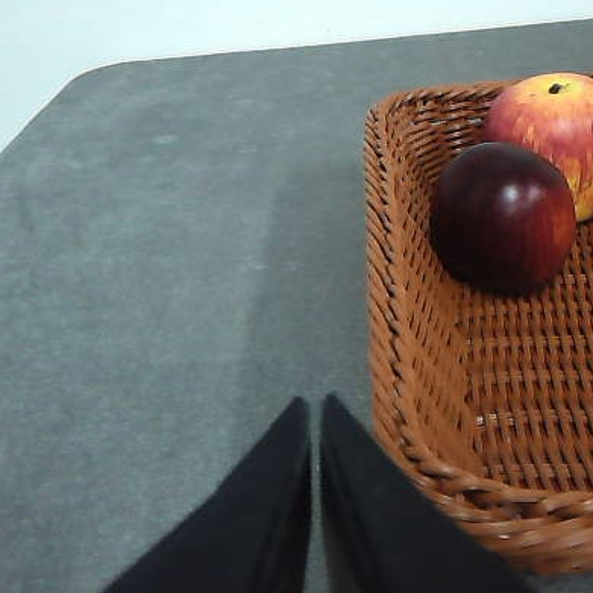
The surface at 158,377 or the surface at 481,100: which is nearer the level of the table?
surface at 158,377
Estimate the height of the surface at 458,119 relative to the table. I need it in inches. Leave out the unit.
1.8
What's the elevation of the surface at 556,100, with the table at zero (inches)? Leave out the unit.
3.0
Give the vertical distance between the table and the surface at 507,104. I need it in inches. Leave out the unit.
2.9
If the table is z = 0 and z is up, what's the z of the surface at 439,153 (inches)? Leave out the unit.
1.2
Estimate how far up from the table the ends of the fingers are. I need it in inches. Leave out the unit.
4.5
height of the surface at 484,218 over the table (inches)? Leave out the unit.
2.1
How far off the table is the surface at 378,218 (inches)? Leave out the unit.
2.4
